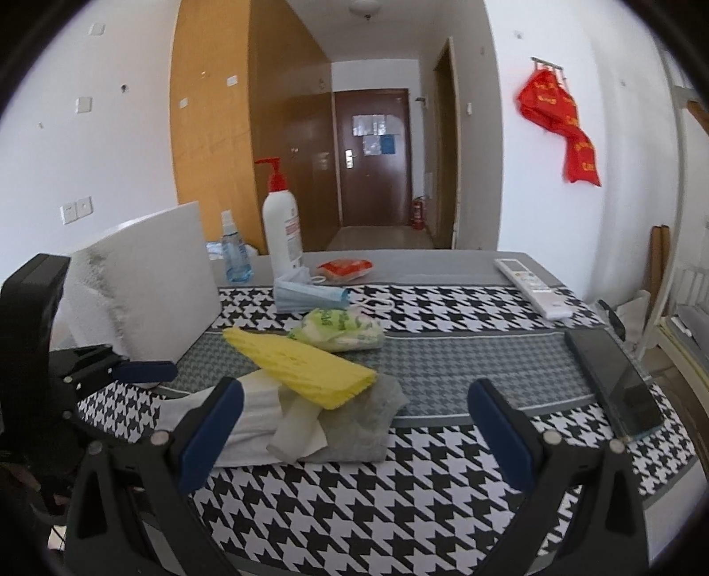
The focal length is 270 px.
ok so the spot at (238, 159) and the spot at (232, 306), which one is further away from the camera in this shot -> The spot at (238, 159)
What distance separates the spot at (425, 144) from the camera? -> Roughly 120.2 in
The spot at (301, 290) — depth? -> Roughly 12.3 in
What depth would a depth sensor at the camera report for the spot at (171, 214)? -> Roughly 9.3 in
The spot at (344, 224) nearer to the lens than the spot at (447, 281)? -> No
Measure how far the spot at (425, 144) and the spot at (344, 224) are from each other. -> Roughly 64.7 in
